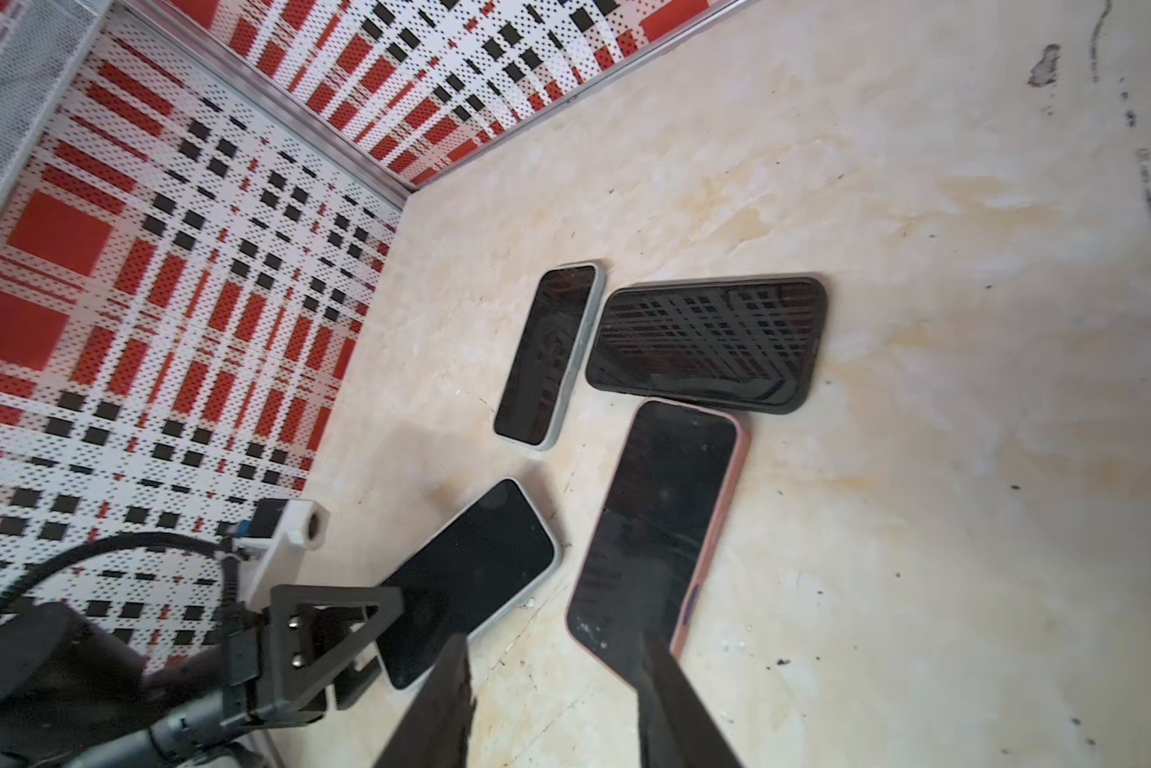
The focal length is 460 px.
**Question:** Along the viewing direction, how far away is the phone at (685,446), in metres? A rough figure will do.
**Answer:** about 0.27 m

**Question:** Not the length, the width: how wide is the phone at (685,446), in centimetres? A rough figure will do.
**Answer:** about 7 cm

